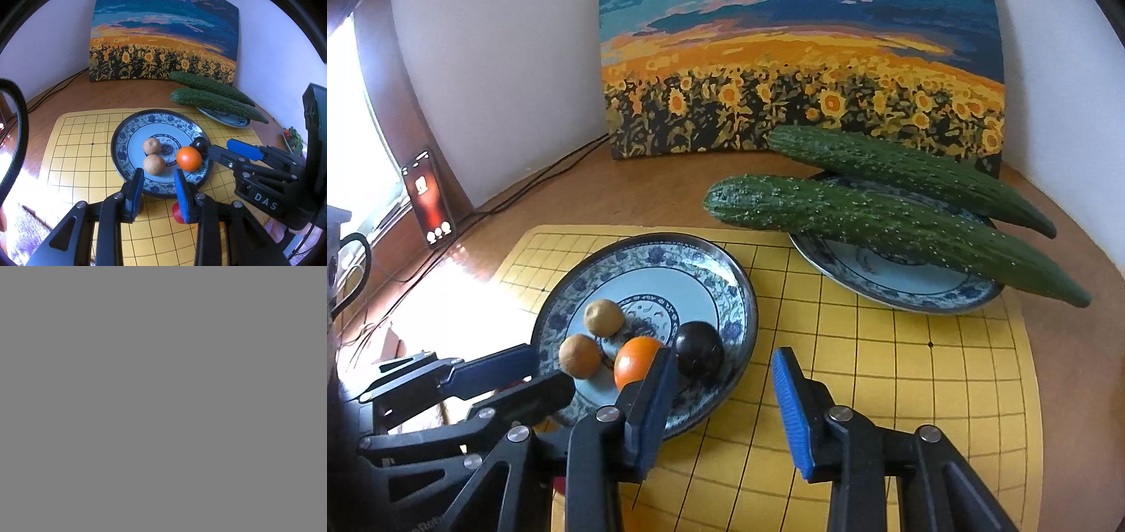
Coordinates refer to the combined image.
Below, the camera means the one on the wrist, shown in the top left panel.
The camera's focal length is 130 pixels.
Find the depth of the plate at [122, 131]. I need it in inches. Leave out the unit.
7.1

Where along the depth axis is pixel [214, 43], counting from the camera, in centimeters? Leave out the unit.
28.6

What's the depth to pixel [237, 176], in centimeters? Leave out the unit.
8.9

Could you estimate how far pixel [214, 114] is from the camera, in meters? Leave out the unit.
0.250

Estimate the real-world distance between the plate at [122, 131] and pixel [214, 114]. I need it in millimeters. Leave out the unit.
194

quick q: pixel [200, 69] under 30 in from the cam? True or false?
true

